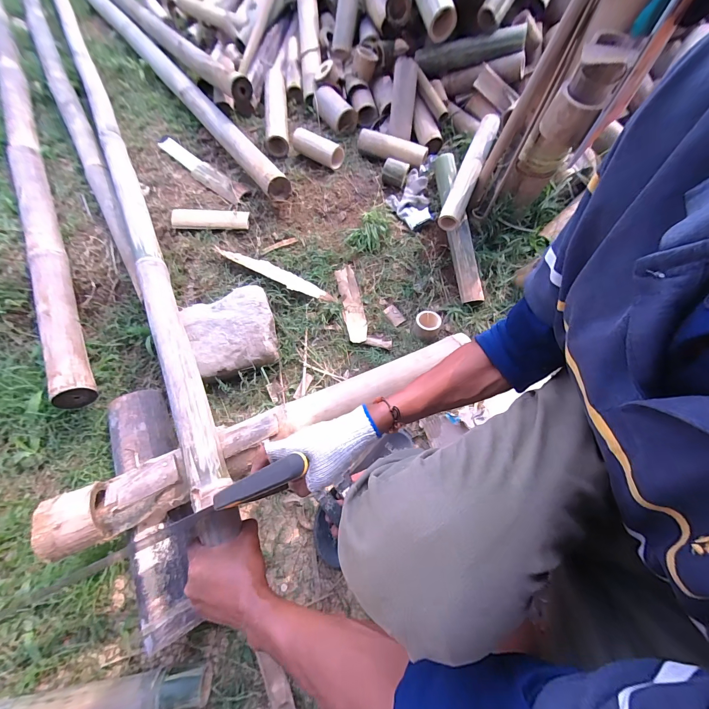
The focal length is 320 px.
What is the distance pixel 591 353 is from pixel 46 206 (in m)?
1.247

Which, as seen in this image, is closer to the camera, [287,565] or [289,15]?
[287,565]

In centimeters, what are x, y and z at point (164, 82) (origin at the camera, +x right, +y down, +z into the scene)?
(-68.0, -97.0, 112.8)

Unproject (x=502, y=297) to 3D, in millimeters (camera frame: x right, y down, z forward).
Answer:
(385, -149, 823)

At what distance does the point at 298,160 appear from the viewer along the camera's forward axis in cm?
95.0

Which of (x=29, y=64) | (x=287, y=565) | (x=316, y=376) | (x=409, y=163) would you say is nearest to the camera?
(x=287, y=565)

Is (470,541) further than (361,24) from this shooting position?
No

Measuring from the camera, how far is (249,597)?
1.224 ft

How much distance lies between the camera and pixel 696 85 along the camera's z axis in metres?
0.185

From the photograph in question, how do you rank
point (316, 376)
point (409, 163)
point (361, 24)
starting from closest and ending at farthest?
1. point (316, 376)
2. point (409, 163)
3. point (361, 24)

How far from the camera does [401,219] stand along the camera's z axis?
2.837ft

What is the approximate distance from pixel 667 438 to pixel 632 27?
64.6 cm

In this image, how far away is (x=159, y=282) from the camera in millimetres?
639

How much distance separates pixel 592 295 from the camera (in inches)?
9.74

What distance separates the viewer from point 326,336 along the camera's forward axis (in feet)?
2.620

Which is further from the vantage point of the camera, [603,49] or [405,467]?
[603,49]

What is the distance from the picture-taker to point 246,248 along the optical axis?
2.748ft

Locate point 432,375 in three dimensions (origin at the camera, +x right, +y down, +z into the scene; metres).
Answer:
(0.103, 0.027, 0.416)

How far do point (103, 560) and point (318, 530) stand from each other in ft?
1.232

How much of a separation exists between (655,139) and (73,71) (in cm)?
178.3

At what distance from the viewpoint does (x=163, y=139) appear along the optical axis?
3.261 ft

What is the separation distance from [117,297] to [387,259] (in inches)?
27.49

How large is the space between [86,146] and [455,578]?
134.2 centimetres
